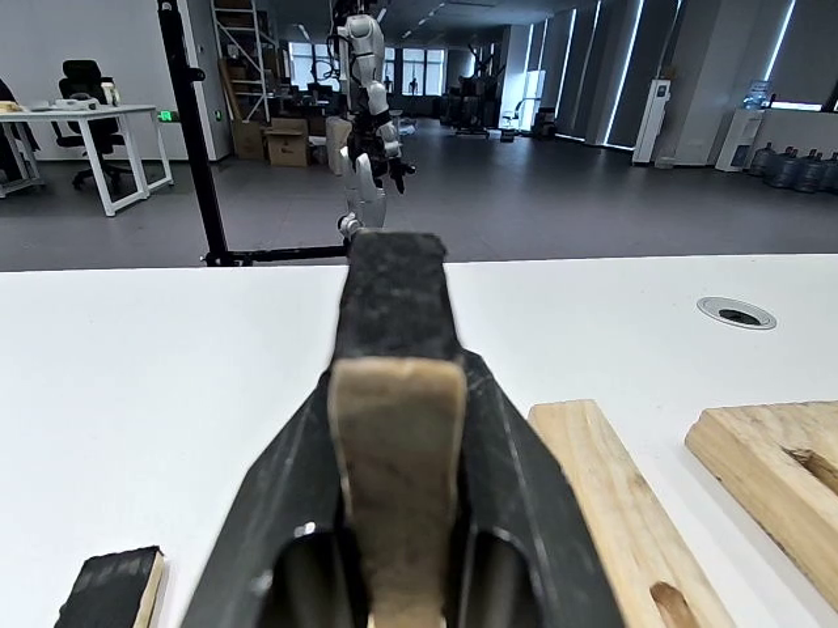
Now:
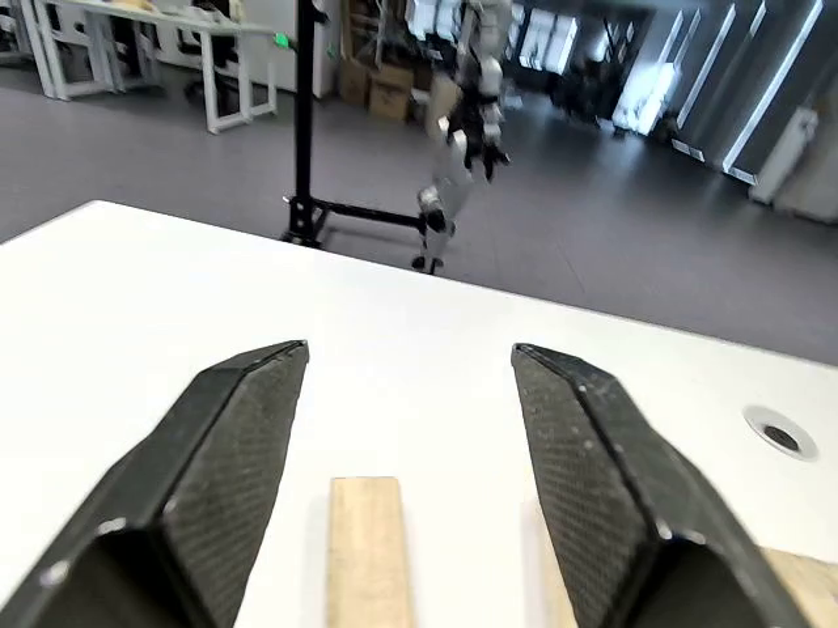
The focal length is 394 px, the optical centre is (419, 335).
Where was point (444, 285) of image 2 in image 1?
hidden
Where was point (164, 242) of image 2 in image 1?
[56, 286]
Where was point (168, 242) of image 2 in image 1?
[61, 285]
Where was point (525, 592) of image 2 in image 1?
hidden
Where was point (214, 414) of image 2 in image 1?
on the gripper
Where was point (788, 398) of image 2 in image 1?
[731, 285]
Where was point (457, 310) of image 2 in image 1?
hidden
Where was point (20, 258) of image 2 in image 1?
out of view
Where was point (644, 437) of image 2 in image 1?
on the gripper
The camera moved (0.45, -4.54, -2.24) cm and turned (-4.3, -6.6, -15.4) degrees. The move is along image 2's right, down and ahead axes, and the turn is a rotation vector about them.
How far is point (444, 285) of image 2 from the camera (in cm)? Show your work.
Match in image 1: hidden, so can't triangulate
Estimated depth ≈ 38.0 cm
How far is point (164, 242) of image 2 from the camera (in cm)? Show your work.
Match in image 1: (56, 286)
Lens distortion: small
Without the rotation = (56, 286) rotated by (4.3, 6.6, 15.4) degrees = (153, 179)
Parallax in y = 179 - 242 = -63 px
Pixels from centre = 179 - 335 = -156 px
Depth = (focal length × move down - pixels from centre × move ahead) / parallax = (394 × (-4.54) - (-156) × (-2.24)) / (-63) = (-1788.76 - 349.44) / (-63) = -2138.2 / (-63) = 33.9 cm
